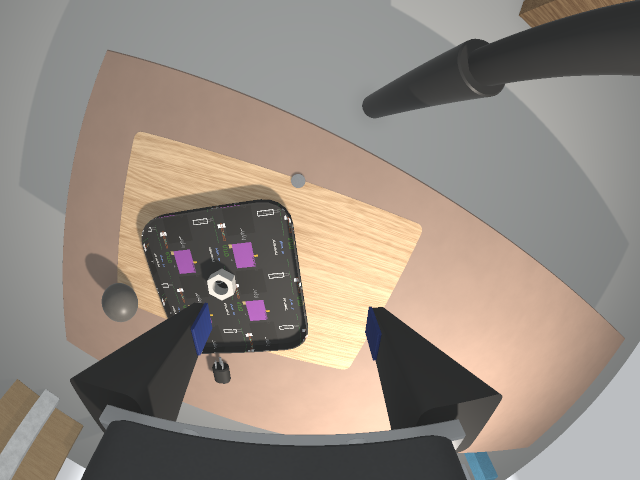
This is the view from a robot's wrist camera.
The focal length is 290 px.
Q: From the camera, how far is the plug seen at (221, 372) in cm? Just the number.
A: 46
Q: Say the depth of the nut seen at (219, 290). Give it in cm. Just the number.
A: 42
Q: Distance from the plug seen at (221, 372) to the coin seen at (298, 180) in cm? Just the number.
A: 36
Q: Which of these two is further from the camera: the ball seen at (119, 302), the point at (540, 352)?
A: point at (540, 352)
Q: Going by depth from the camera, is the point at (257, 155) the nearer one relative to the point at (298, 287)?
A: yes
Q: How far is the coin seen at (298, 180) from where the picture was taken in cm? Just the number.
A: 38
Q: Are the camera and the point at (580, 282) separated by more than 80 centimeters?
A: yes
